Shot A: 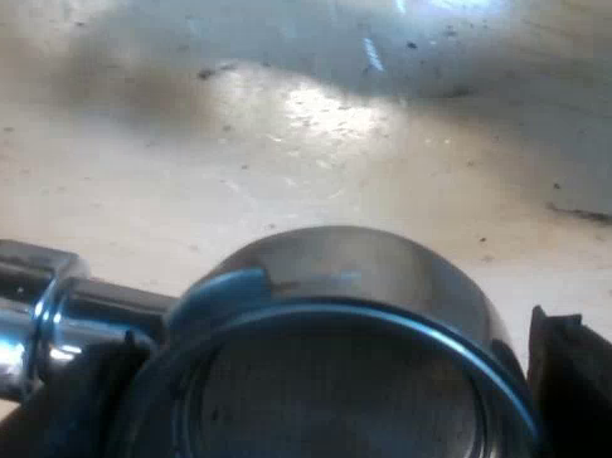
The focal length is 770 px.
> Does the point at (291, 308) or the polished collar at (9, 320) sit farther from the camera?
That would be the polished collar at (9, 320).
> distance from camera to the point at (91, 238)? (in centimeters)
26 centimeters.
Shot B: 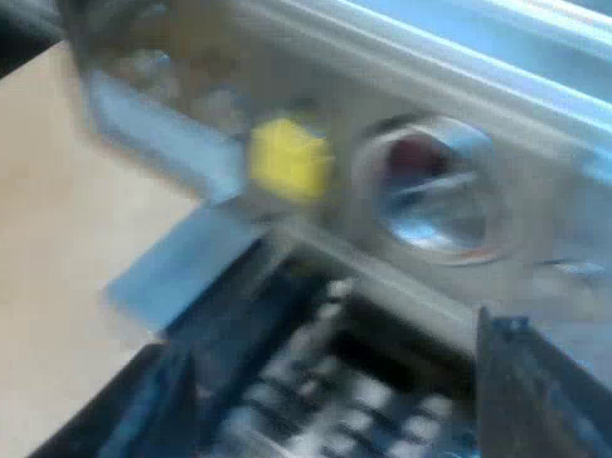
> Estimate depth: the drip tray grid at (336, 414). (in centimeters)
That's 40 centimeters.
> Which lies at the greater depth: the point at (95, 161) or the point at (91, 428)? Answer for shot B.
That would be the point at (95, 161).
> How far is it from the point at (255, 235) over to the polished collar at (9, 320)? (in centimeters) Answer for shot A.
That's roughly 12 centimeters.
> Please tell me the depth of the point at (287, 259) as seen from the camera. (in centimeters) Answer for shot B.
Looks like 46 centimeters.
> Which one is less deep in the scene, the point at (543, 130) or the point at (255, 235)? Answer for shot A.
The point at (543, 130) is nearer.
